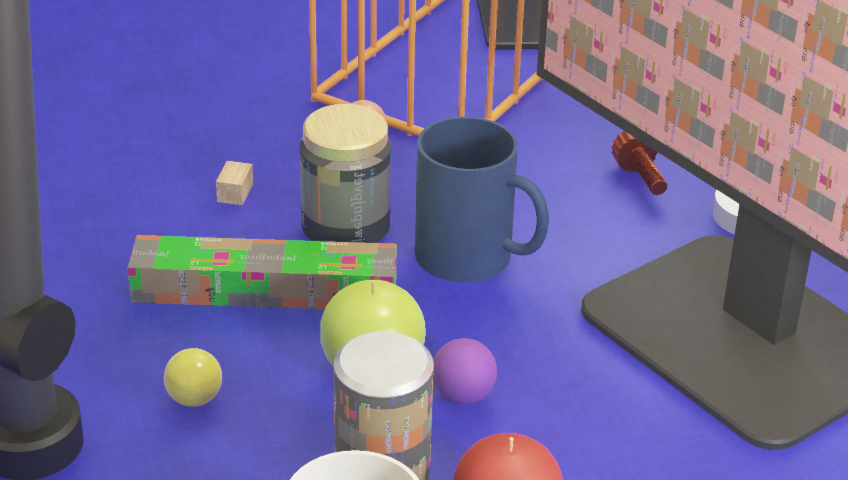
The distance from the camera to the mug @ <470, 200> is 137 centimetres.
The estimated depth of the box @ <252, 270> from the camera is 136 centimetres.
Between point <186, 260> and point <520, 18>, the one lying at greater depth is point <520, 18>.
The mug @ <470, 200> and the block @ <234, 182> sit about 23 centimetres from each other.
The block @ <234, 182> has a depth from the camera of 149 centimetres.
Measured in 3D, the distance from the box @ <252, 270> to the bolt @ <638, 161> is 37 centimetres.
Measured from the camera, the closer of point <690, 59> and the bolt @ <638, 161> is point <690, 59>.
